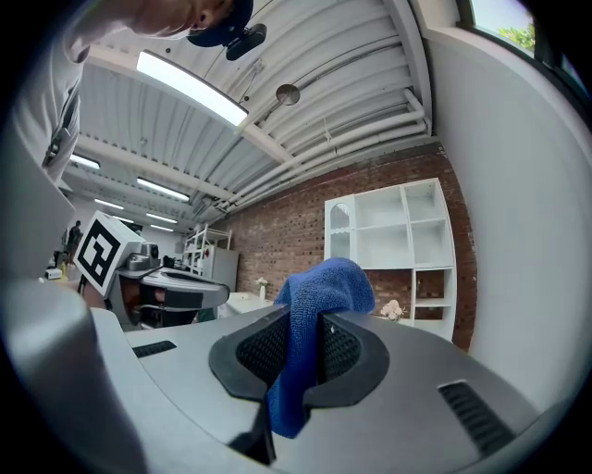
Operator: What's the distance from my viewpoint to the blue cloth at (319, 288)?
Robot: 9.5cm.
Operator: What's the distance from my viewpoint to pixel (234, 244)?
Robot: 296.7cm.
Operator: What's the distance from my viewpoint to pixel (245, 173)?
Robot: 241.0cm.
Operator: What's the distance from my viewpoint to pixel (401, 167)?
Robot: 120.2cm.
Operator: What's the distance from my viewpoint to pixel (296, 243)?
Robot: 186.6cm.
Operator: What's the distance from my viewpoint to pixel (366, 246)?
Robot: 121.7cm.
